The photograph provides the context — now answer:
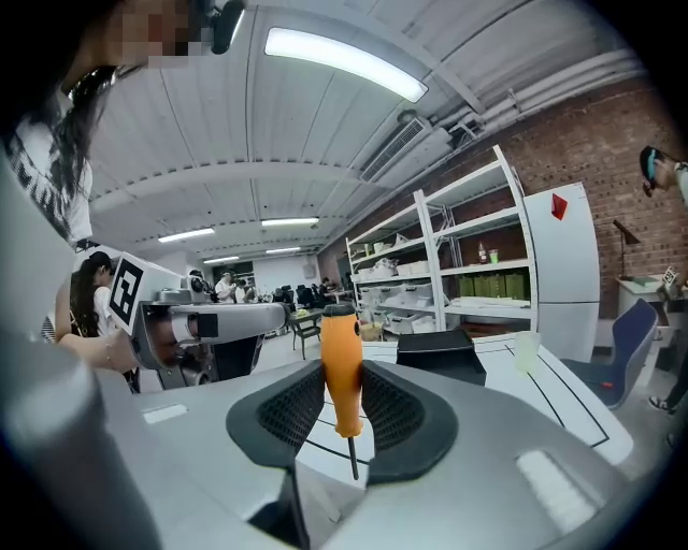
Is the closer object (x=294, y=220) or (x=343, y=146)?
(x=343, y=146)

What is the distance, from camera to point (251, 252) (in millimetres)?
5067

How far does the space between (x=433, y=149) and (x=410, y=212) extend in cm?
92.8

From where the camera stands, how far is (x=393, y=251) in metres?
2.485

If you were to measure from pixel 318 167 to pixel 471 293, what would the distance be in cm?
270.9

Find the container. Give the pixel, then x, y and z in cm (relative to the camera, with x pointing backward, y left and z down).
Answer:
[441, 356], at (-44.2, -31.2, 24.9)

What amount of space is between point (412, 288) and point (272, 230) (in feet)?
13.608

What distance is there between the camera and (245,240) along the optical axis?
15.418ft

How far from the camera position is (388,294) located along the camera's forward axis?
96.93 inches

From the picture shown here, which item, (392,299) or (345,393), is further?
(392,299)

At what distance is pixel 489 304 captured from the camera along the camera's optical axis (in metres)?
1.262

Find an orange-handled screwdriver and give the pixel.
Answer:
[341, 371]

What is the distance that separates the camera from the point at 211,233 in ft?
11.621

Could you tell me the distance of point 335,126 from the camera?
1530mm

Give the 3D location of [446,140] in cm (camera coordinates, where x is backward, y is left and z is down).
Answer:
(-143.2, -126.7, -168.3)

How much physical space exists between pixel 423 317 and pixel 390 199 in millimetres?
2314

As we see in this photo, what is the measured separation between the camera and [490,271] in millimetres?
1412

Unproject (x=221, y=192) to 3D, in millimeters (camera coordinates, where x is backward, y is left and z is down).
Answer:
(-2230, 2070, -1460)

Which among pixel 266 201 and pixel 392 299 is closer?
pixel 392 299
